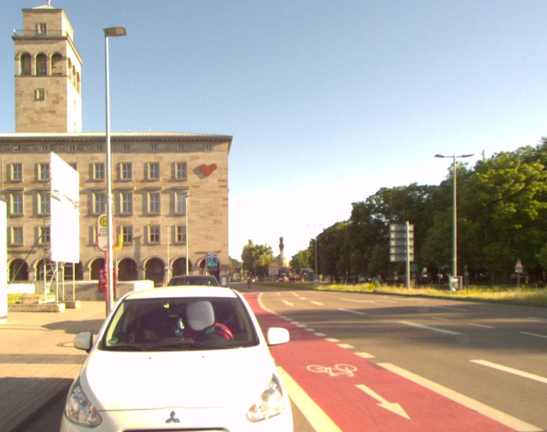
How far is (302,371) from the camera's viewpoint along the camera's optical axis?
7.22 m

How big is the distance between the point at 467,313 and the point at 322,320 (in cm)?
566

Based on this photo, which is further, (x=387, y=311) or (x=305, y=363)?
(x=387, y=311)

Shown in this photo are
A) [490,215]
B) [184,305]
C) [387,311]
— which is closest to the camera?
[184,305]

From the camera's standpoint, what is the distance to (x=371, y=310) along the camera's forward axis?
18.9 m

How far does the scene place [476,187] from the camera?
200 feet

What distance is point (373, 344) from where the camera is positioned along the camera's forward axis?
10.1 m

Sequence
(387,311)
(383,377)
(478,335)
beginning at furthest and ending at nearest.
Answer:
(387,311) → (478,335) → (383,377)

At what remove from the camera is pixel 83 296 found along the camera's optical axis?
2589cm

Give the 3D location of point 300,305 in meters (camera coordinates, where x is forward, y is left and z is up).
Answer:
(23.08, -1.31, -4.85)

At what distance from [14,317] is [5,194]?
44795 mm

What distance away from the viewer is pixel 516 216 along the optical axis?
6094 cm

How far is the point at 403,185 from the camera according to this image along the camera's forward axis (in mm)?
79316

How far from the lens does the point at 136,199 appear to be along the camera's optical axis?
54.6 metres

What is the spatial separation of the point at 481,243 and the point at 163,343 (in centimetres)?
6608

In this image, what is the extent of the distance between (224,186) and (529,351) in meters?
49.6

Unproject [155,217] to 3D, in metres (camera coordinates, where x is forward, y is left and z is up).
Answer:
(54.75, 15.71, -0.11)

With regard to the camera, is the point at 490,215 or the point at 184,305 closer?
the point at 184,305

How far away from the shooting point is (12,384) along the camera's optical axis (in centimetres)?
568

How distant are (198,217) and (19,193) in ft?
77.1

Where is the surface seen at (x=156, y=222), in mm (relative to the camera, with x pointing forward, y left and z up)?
(54692, 15649, -856)

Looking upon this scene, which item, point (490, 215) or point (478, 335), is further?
point (490, 215)

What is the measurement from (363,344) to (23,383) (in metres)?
7.41
